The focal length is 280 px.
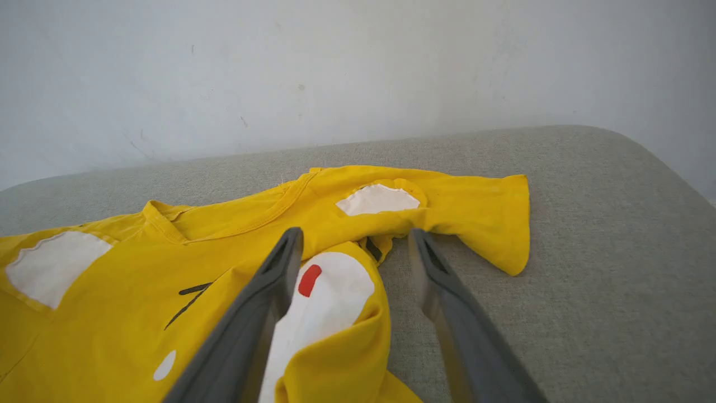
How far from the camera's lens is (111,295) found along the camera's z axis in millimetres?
203

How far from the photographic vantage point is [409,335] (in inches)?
6.87

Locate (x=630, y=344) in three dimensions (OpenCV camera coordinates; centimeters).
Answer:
(16.0, 8.4, 15.1)

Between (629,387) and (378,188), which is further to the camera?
(378,188)

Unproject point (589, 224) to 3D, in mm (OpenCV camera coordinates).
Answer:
(191, 20, 220)

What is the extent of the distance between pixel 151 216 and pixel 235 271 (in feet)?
0.46

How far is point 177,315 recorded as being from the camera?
0.19 metres

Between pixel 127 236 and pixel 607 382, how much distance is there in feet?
1.22

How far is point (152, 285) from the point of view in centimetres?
20.8

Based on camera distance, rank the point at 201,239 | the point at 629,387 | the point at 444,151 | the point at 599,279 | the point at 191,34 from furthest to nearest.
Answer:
the point at 191,34 > the point at 444,151 > the point at 201,239 > the point at 599,279 > the point at 629,387

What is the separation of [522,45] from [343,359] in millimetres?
442

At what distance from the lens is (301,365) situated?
12.0 centimetres

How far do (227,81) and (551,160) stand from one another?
1.542 ft

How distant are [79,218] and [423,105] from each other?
49.4 cm

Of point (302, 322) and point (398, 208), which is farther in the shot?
point (398, 208)

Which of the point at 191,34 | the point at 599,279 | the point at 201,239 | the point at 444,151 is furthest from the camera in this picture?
the point at 191,34

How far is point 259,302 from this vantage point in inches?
2.92

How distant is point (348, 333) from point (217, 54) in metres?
0.46

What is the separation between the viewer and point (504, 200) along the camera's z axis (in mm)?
238

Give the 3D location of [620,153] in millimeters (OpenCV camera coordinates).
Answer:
(286, -50, 287)

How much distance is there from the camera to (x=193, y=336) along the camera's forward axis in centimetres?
16.9

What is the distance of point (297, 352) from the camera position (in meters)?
0.12

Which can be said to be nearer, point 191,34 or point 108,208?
point 108,208
